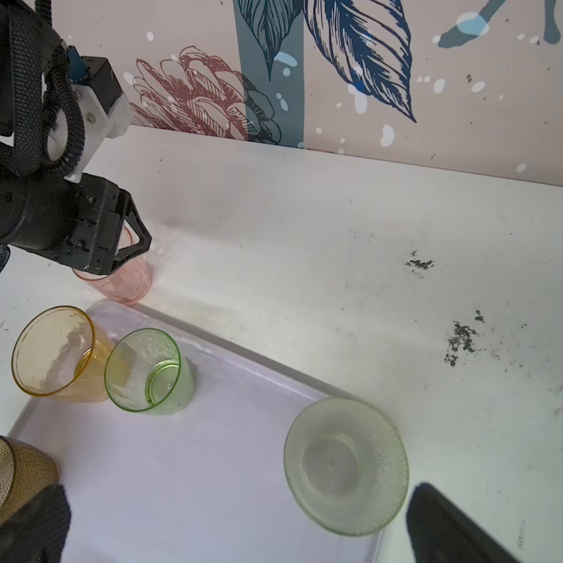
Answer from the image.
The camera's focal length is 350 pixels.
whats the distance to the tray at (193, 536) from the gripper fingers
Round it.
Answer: 11 inches away.
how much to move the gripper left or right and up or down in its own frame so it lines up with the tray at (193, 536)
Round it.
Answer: Go 2 inches to the left and 10 inches down.
